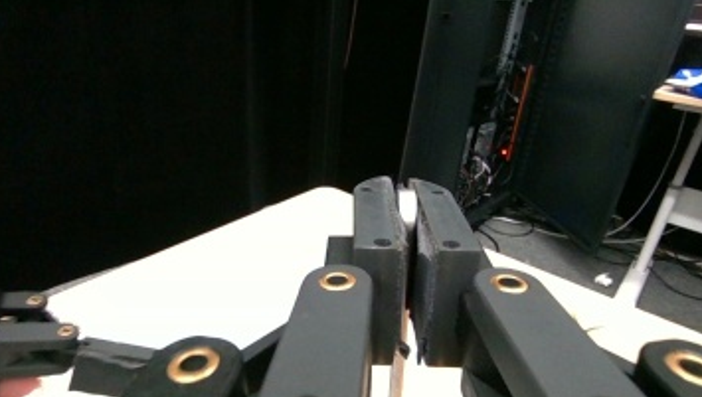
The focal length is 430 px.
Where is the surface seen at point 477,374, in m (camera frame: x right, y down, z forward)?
(0.022, 0.031, 0.074)

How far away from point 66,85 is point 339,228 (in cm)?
78.8

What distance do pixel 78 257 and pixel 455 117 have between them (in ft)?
3.99

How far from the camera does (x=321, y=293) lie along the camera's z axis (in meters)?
0.07

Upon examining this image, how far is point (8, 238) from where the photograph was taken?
0.97 m

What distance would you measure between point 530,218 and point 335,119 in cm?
109.0

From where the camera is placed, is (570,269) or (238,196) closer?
(238,196)

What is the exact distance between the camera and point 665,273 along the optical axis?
1648mm

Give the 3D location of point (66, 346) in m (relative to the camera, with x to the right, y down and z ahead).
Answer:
(-0.114, 0.059, 0.173)

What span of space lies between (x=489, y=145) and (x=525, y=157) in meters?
0.18

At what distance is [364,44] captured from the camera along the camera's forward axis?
4.724 ft

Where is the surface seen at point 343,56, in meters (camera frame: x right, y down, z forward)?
(-0.025, -0.479, 1.448)

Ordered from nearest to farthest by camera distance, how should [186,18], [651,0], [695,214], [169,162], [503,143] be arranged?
[186,18] → [169,162] → [651,0] → [695,214] → [503,143]

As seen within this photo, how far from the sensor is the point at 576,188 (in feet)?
5.32

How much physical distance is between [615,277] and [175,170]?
5.236 ft

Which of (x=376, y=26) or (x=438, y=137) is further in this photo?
(x=438, y=137)

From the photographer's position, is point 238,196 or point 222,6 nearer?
point 222,6

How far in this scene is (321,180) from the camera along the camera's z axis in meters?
1.61

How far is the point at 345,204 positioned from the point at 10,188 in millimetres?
794

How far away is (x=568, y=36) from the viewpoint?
166.6 centimetres

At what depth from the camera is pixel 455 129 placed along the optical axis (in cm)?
152.0

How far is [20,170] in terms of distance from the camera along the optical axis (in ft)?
3.13

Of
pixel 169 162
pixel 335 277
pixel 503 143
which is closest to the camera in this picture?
pixel 335 277
